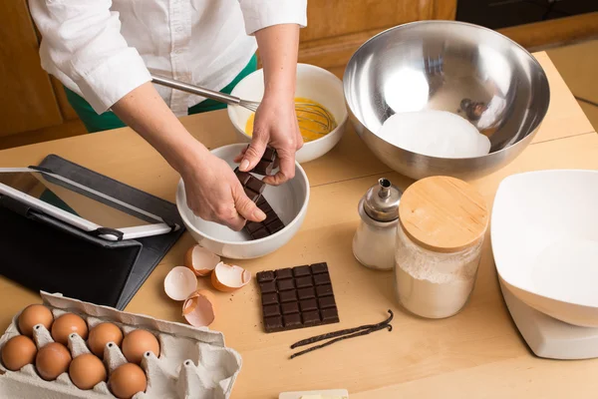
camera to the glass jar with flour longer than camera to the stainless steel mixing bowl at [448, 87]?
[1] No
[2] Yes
1
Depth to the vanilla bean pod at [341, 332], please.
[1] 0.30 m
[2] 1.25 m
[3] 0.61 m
2
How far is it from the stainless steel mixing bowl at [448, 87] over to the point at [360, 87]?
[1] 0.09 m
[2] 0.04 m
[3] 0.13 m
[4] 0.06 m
3
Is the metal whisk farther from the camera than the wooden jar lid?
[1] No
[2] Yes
2
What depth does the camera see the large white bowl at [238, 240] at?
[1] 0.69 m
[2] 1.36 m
2
